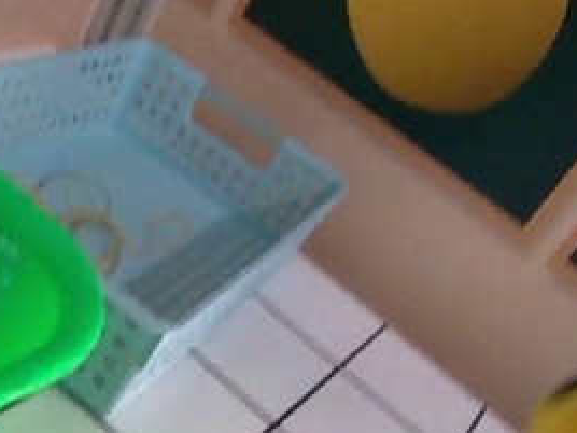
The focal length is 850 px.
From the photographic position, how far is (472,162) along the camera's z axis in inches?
27.82

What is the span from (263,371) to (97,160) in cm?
21.9

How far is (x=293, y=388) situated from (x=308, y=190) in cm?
16.9

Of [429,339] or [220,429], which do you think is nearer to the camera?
[220,429]

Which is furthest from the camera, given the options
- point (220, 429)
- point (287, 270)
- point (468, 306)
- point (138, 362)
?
point (468, 306)

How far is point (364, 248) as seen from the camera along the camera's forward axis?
30.16 inches

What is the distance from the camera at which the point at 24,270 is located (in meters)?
0.40

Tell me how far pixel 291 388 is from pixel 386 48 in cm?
30.8

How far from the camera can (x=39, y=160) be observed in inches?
24.05

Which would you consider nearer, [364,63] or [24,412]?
[24,412]

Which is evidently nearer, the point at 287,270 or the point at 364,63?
the point at 287,270

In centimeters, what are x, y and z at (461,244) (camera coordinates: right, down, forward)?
(14.4, 2.4, 72.2)

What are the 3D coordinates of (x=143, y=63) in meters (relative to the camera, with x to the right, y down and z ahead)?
(-0.117, -0.122, 0.687)

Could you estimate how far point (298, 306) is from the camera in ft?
2.12

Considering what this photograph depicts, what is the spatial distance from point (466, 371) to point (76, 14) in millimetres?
474

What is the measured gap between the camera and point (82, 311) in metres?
0.37

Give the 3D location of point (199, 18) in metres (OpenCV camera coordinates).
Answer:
(-0.083, -0.181, 0.794)

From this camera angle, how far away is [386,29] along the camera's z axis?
0.72 m

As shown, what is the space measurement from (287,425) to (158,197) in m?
0.22

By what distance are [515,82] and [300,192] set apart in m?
0.19

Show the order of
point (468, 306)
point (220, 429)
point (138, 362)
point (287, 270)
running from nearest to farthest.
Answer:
point (138, 362) < point (220, 429) < point (287, 270) < point (468, 306)

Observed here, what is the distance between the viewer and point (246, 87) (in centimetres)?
78.6

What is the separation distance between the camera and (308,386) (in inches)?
22.55
